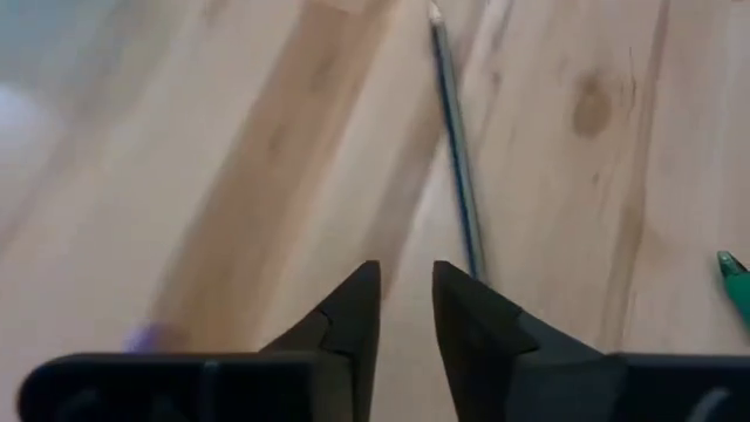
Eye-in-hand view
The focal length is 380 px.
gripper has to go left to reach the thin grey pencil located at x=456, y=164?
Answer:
No.
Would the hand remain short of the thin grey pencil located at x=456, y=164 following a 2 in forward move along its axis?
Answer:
Yes.
